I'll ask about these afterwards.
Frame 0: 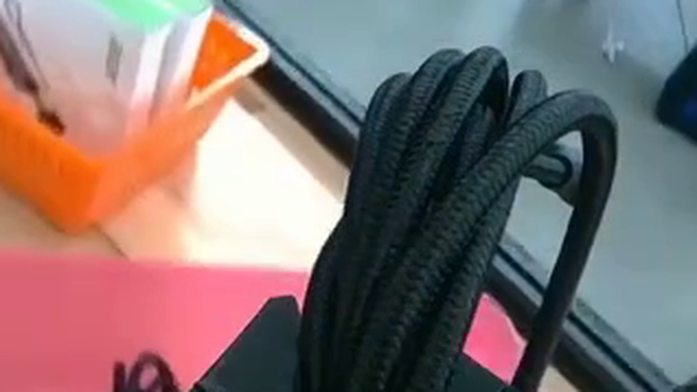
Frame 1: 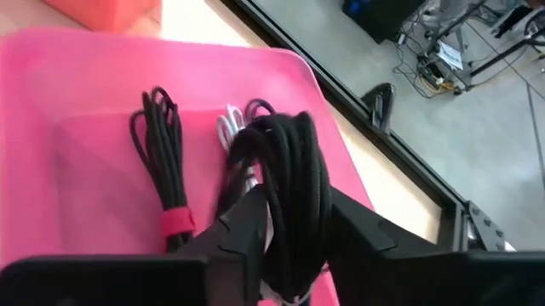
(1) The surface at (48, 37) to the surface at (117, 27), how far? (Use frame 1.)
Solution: 9.3 cm.
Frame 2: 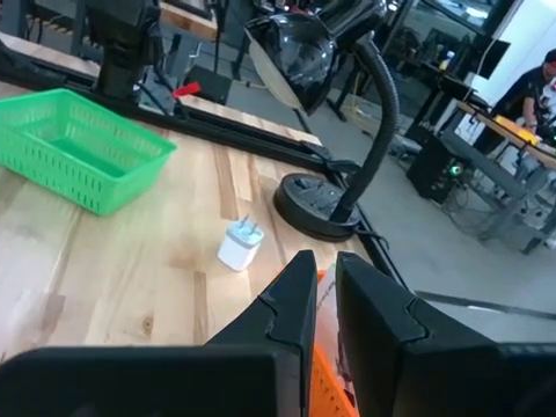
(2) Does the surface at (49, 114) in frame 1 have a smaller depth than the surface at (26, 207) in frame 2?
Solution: Yes.
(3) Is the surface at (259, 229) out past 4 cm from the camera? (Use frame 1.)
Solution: Yes.
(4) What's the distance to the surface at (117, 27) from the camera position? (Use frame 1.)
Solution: 21.7 cm.
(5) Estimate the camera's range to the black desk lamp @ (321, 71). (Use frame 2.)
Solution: 42.6 cm.
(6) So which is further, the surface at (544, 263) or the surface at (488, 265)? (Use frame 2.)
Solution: The surface at (544, 263).
